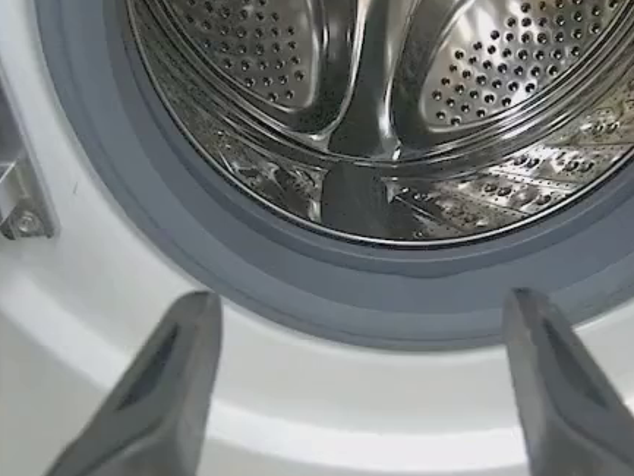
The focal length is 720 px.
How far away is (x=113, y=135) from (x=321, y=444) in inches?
8.49

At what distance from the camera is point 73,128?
1.095 ft

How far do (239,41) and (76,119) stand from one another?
0.141m

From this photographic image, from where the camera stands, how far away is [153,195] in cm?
35.0

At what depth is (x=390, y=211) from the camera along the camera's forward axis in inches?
17.78

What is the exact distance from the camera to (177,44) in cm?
40.3

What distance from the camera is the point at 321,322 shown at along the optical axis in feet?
1.279

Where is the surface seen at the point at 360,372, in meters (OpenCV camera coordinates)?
(0.024, 0.078, 0.412)

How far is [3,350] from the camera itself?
38.5 cm

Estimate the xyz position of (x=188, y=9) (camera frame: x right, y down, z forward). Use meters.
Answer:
(-0.070, -0.124, 0.403)

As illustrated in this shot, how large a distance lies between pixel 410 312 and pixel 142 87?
0.179 metres

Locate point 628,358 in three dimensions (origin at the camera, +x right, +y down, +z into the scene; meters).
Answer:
(0.176, 0.068, 0.393)

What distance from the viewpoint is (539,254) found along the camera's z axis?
41.2 cm

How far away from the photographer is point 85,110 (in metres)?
0.326

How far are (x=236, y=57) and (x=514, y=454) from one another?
0.289 metres

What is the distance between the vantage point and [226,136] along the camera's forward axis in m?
0.431
